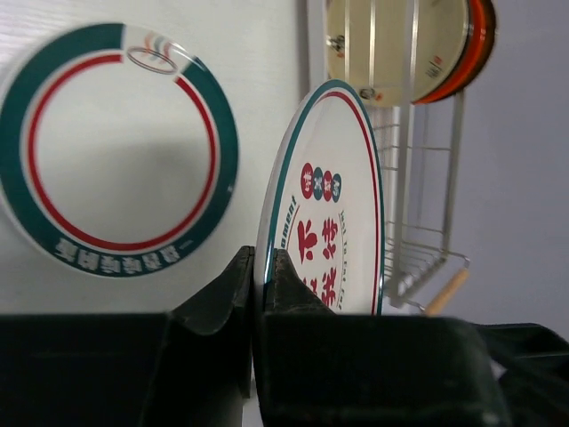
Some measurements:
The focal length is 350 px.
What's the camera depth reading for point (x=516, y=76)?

61.5 cm

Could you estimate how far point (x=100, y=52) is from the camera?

24.6 cm

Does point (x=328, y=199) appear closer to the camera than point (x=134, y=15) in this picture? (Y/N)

Y

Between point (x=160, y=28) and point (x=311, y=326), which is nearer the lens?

point (x=311, y=326)

